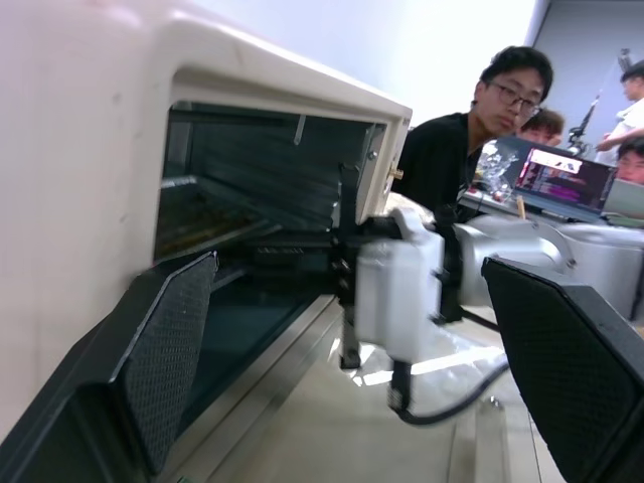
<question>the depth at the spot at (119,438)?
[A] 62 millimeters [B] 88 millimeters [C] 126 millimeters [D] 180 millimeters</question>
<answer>A</answer>
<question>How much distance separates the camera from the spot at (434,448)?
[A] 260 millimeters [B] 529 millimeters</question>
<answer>A</answer>
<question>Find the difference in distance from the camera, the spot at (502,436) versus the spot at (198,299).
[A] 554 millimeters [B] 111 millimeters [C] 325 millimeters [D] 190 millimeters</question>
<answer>D</answer>
